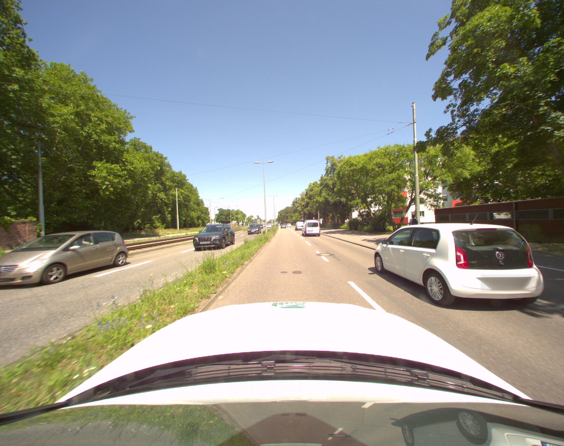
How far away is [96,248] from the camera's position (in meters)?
7.94

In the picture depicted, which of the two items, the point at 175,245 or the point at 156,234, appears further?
the point at 156,234

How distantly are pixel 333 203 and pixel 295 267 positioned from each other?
3071 cm

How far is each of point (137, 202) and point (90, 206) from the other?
27.7 feet

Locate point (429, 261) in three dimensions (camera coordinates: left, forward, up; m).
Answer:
(-2.75, 4.03, -0.75)

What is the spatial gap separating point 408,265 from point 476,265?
1.59 m

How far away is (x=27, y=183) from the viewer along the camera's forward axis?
881 inches

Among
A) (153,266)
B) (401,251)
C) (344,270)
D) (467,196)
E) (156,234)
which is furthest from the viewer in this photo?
(156,234)

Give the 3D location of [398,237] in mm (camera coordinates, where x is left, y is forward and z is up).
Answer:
(-2858, 5356, -397)

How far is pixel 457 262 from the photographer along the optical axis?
3.40m

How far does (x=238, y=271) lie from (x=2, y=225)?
908 inches

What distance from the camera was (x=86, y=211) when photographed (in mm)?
25780

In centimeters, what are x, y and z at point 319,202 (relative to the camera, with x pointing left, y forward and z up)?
(-765, 4811, 431)

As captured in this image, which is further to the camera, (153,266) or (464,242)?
(153,266)

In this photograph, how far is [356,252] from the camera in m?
10.7

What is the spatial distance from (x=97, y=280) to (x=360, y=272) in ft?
25.8

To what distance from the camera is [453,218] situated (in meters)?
18.2

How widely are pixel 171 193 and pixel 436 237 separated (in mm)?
54745

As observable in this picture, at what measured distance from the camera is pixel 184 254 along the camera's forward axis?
12.2 m

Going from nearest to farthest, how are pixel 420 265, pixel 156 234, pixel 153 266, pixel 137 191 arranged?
1. pixel 420 265
2. pixel 153 266
3. pixel 137 191
4. pixel 156 234

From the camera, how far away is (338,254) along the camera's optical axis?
977 cm

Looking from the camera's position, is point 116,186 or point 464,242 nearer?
point 464,242

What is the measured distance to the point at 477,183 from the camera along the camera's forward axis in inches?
1031
